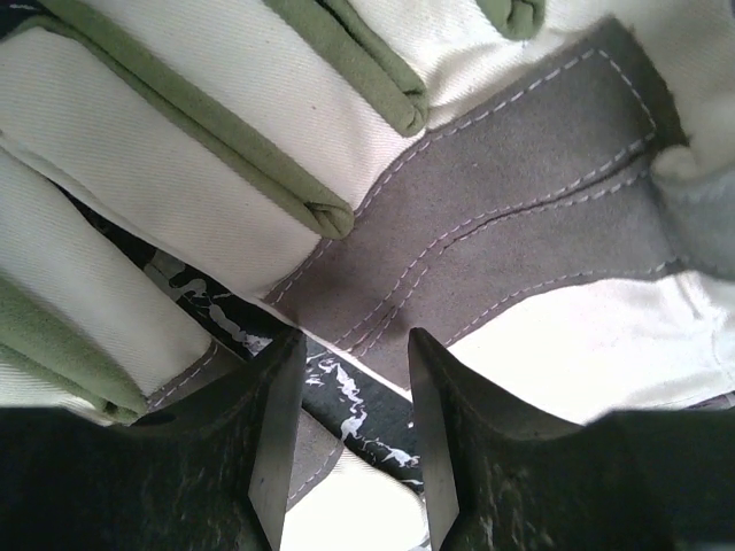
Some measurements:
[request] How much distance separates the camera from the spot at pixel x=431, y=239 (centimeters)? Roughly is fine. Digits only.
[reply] 14
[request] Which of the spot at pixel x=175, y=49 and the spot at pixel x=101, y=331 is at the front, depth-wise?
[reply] spot at pixel x=175, y=49
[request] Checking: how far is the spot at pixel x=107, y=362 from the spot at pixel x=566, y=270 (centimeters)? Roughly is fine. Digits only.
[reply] 15
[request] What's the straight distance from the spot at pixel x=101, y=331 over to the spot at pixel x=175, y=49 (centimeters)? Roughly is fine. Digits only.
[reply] 7
